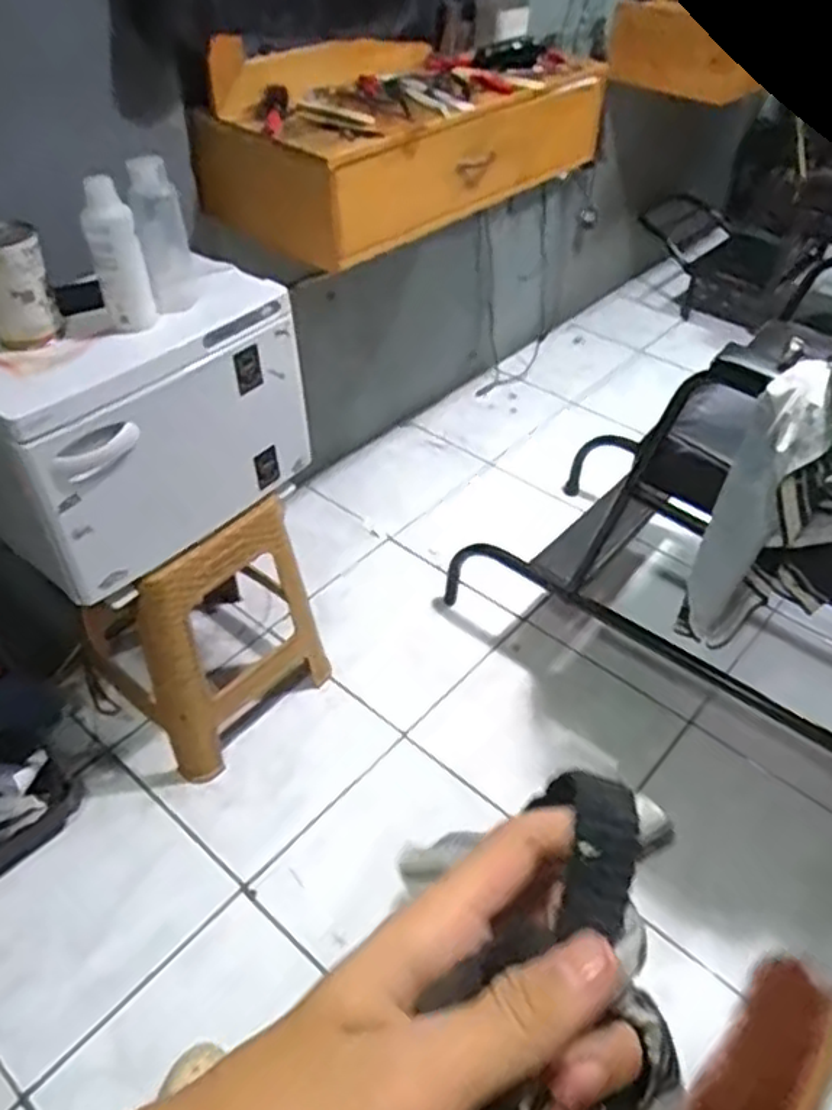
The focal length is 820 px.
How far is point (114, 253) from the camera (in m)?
1.05
